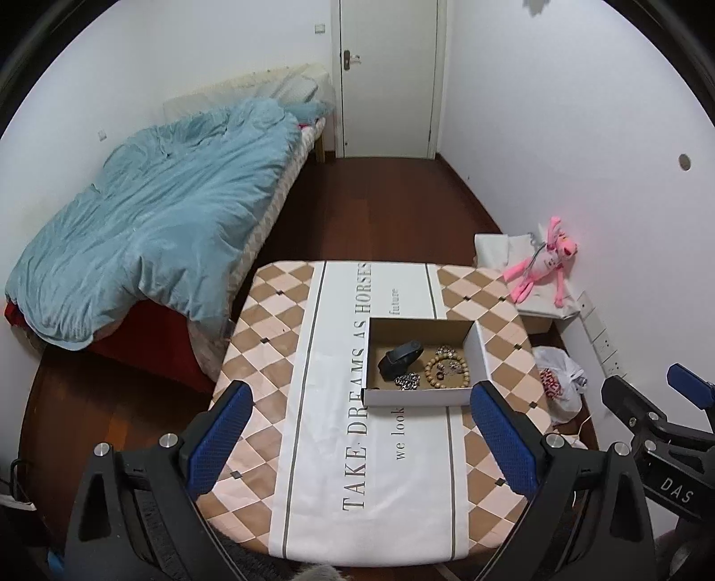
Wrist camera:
depth from camera for the patterned tablecloth near (313, 402)
Use cm. Number only.
39.7
Which would the camera see as farther away: the closed door near (389, 76) or the white plastic bag near (561, 380)?
closed door
What's the camera's distance to the surface at (287, 331), in cm? Number only.
48.5
Measured from the camera, is the pink plush toy near (543, 266) farther than the black watch near (400, 355)?
Yes
Which is at less depth: the shallow cardboard box near (481, 358) or the surface at (200, 195)?
shallow cardboard box near (481, 358)
